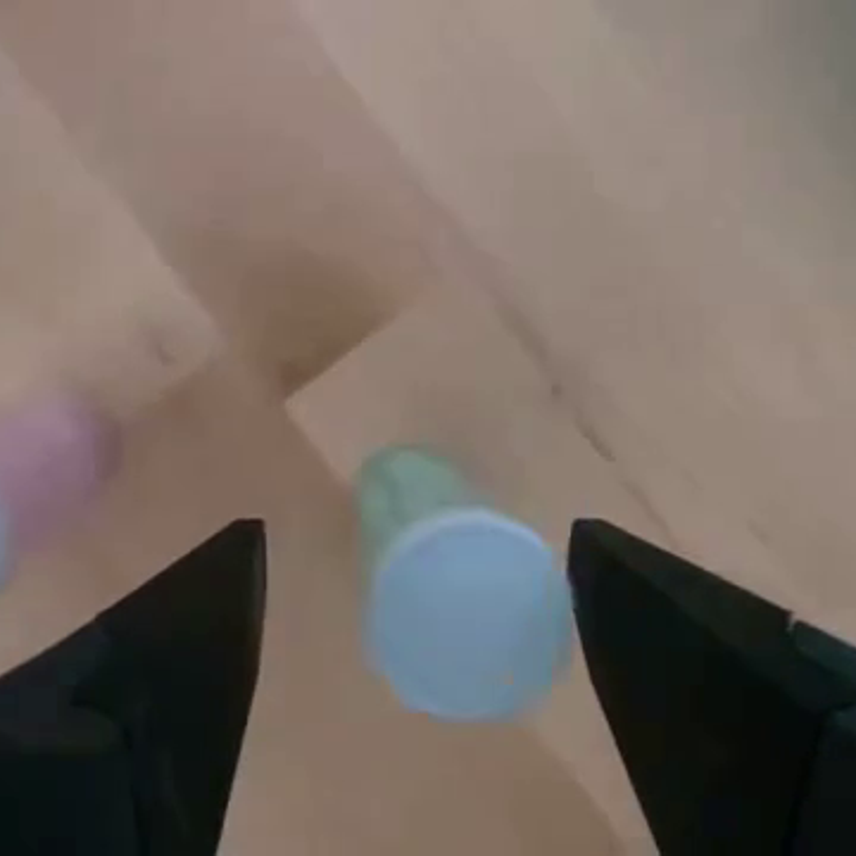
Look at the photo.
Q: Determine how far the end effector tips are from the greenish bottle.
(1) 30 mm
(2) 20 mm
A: (2) 20 mm
